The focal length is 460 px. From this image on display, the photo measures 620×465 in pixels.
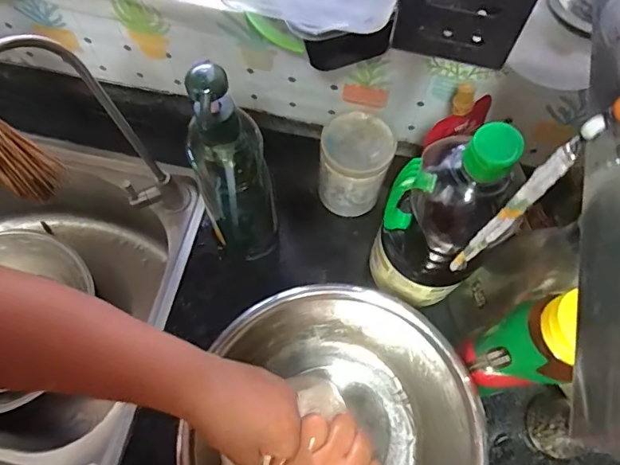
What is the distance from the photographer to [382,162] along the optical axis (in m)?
0.502

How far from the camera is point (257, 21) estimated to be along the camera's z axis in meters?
0.423

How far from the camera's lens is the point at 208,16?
0.478m

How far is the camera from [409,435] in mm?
515

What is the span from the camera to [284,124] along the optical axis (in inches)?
24.08

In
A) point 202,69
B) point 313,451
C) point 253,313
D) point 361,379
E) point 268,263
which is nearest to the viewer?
point 202,69

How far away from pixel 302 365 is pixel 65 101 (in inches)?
19.80

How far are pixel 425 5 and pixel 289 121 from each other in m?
0.437

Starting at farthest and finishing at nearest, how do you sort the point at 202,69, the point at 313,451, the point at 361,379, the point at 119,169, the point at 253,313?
the point at 119,169 → the point at 361,379 → the point at 253,313 → the point at 313,451 → the point at 202,69

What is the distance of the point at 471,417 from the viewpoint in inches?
16.57

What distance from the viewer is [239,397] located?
0.364 metres

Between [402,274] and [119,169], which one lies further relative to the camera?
[119,169]

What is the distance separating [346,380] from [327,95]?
333 mm

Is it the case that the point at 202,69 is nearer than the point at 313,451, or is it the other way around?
the point at 202,69

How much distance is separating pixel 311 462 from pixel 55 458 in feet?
1.026

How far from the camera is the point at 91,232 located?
0.800 metres

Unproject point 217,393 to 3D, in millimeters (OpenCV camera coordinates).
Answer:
(-72, 125, 359)

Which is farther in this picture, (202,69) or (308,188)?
(308,188)

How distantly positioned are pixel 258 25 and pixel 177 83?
206mm

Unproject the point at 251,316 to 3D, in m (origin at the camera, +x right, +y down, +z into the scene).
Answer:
(-0.057, 0.082, 0.455)

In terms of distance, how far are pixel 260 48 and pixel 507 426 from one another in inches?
19.63

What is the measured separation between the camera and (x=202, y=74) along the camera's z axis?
34.7cm

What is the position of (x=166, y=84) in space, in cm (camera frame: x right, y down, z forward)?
(-18.6, -19.2, 60.0)
